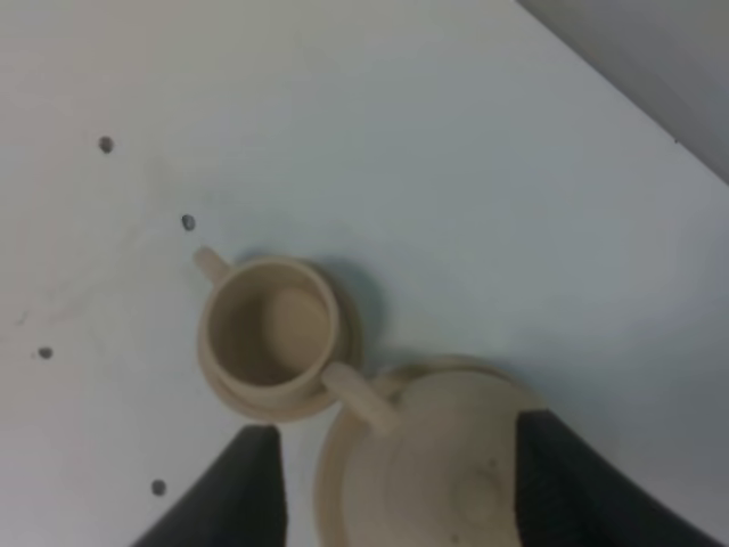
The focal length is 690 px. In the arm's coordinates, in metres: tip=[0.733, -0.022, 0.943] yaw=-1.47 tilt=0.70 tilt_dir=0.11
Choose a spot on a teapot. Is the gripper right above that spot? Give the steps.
Teapot: at (444, 472)
Spot straight below the gripper: (363, 471)
Error right in the picture ≈ 0.026 m
Error up in the picture ≈ -0.001 m
Picture right, in the arm's axes = (cos(yaw), sin(yaw)) = (cos(-1.47), sin(-1.47)) = (0.101, -0.995)
Picture up, in the arm's axes = (-sin(yaw), cos(yaw)) = (0.995, 0.101)
Move = error right × picture right + error up × picture up = 0.026 × (0.101, -0.995) + (-0.001) × (0.995, 0.101) = (0.002, -0.026) m
Goal = tip + move = (0.733, -0.022) + (0.002, -0.026) = (0.735, -0.048) m
Length of the move = √(0.002² + (-0.026)²) = 0.026 m
Lined up (within 0.02 m)? 0.026 ≥ 0.02, so no
